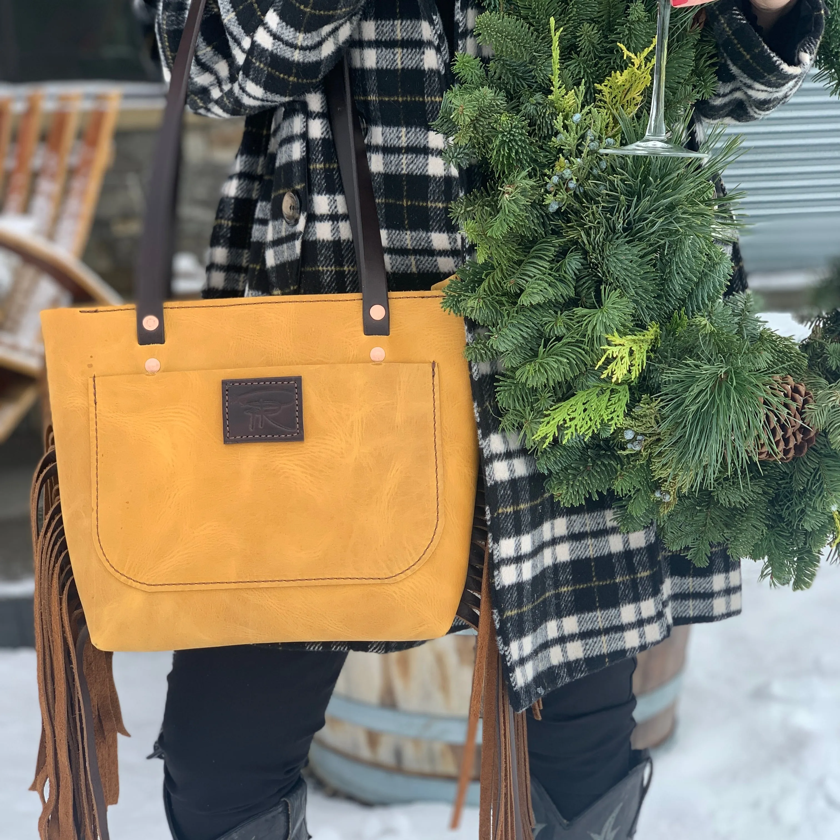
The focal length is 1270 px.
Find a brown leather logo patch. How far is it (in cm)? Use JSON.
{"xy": [262, 409], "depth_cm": 105.6}
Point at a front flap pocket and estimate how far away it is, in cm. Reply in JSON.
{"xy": [269, 481], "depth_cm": 106.6}
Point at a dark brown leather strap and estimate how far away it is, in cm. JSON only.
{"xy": [359, 199], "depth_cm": 107.6}
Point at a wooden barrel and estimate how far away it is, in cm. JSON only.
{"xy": [430, 718], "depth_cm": 166.6}
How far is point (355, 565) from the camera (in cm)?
107.1
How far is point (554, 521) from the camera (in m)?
1.144
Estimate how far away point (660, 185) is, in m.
0.995
